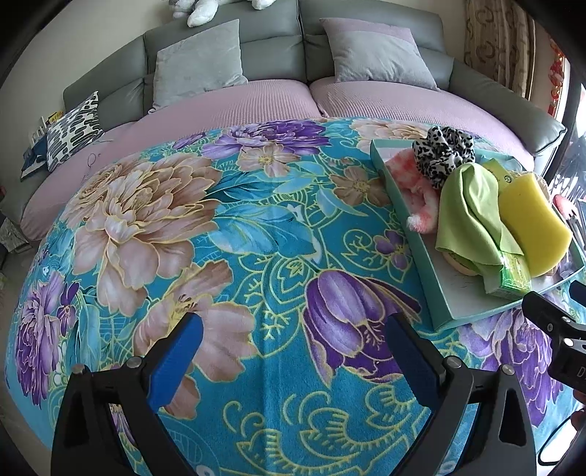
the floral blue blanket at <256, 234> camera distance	0.20 m
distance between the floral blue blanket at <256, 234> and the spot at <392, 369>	0.16 m
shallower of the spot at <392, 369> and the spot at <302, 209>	the spot at <392, 369>
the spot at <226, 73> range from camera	0.60 m
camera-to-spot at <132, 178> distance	0.30 m
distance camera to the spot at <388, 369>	0.13 m
